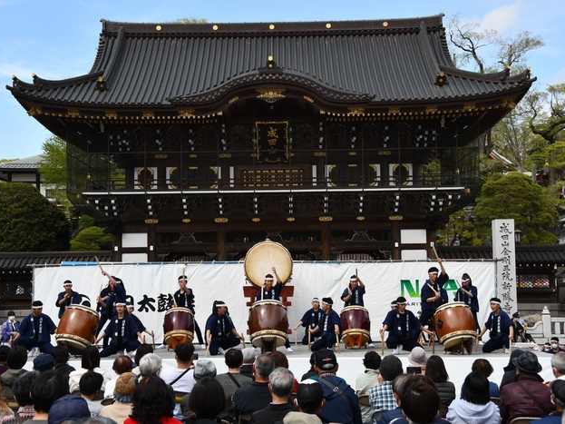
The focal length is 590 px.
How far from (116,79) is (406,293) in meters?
11.8

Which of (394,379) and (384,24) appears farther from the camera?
(384,24)

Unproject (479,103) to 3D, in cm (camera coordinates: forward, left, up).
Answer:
(1699, -567, 314)

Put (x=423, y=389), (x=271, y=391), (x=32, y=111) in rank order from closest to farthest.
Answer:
(x=423, y=389) → (x=271, y=391) → (x=32, y=111)

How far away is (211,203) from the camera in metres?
17.9

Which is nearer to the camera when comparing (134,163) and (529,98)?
(134,163)

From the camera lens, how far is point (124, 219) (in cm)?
1808

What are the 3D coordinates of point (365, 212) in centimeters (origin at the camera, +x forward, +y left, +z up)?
(1798, -255, 0)

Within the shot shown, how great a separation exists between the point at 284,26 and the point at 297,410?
19.1 meters

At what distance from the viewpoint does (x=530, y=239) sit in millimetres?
24603

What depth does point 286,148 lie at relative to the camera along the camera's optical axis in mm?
18204

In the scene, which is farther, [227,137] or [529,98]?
[529,98]

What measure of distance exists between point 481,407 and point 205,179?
46.6 ft

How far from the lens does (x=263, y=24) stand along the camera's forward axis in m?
22.1

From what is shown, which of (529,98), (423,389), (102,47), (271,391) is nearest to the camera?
(423,389)

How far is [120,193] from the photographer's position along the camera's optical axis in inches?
681

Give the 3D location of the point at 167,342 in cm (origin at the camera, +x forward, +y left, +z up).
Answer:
(1223, 239, -271)

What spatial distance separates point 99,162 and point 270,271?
27.3 ft

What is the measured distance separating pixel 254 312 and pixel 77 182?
906 cm

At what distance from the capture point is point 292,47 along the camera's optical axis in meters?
21.5

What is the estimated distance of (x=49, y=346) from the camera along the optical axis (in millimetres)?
11880

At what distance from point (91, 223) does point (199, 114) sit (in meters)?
14.1

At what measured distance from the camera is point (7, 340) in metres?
13.5
